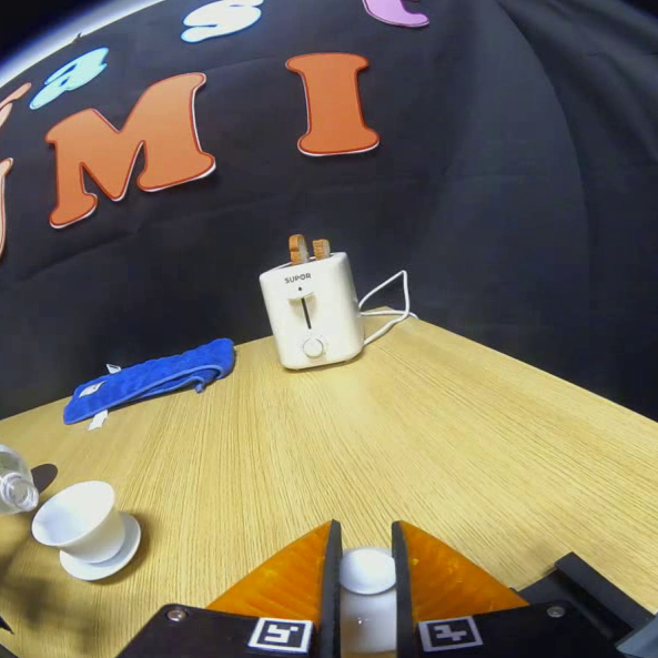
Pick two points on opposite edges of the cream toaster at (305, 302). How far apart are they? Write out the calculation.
True size ≈ 13.9 cm
Endpoints: (268, 311), (354, 291)
Apparent size = √((354 - 268)² + (311 - 291)²) = 88 px
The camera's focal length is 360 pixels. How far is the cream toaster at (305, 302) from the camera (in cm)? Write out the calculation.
Distance = focal length × true size / apparent size = 360 × 13.9 / 88 = 56.9 cm
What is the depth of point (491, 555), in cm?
16.4
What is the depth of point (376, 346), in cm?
61.6
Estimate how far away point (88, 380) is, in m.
0.677
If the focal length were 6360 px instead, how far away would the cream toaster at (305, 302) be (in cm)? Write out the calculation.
Distance = focal length × true size / apparent size = 6360 × 13.9 / 88 = 1004.6 cm
